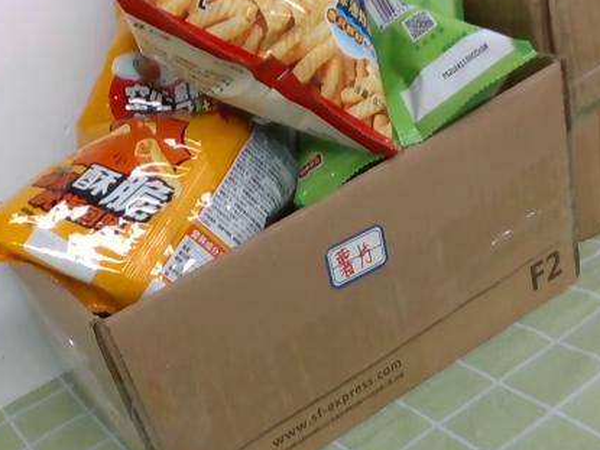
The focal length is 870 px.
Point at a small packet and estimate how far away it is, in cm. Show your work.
Location: (446, 64)
Endpoints: (382, 62), (505, 36)
Span in pixels = √((505 − 382)² + (62 − 36)²) = 126 px
Physical span ≈ 6.3 cm
Distance from the camera = focal length × physical span ÷ span in pixels = 870 × 6.3 ÷ 126 = 43.5 cm
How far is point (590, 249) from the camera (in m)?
0.606
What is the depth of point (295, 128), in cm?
45.5
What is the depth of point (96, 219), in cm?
44.5
